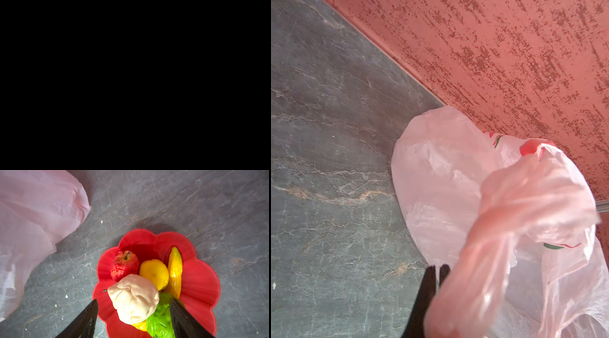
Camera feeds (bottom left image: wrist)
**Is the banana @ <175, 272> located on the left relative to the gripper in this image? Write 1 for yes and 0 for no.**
0

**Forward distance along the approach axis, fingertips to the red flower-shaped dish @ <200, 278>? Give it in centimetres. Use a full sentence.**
Along the gripper's pointing direction, the red flower-shaped dish @ <200, 278> lies ahead of the fingertips by 8.3 cm.

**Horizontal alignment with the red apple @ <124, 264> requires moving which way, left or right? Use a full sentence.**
Relative to my fingers, the red apple @ <124, 264> is on my left.

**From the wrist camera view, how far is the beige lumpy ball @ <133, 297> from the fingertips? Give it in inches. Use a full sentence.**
The gap from the gripper tips to the beige lumpy ball @ <133, 297> is around 1.4 in.

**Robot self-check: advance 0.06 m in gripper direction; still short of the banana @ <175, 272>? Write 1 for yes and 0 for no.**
1

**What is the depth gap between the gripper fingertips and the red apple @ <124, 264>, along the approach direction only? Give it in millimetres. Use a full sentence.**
The approach depth from the fingertips to the red apple @ <124, 264> is about 87 mm.

